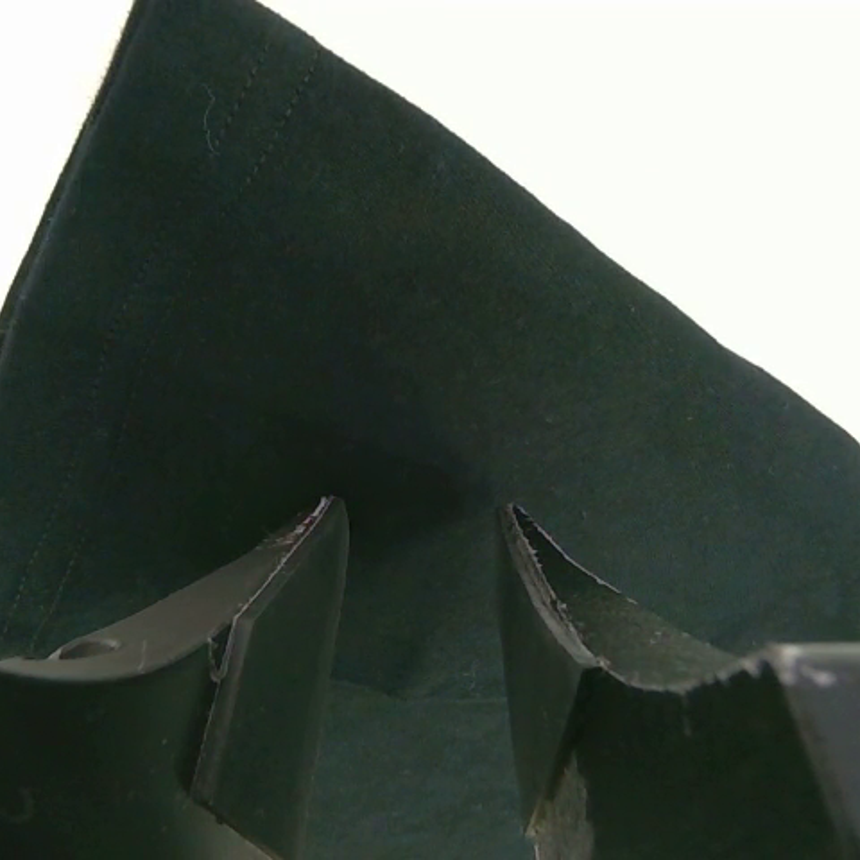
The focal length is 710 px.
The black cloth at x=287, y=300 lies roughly 5.4 centimeters from the fingertips.
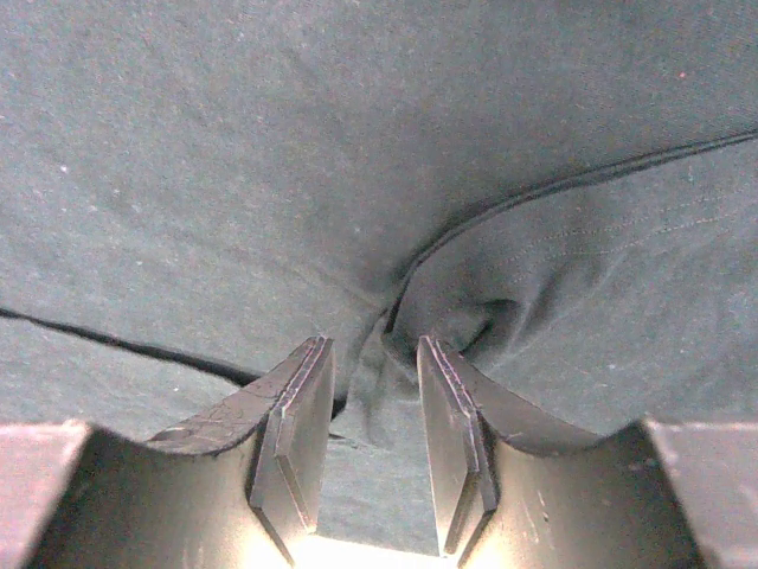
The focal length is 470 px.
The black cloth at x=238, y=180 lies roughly 6.6 centimeters from the fingertips.
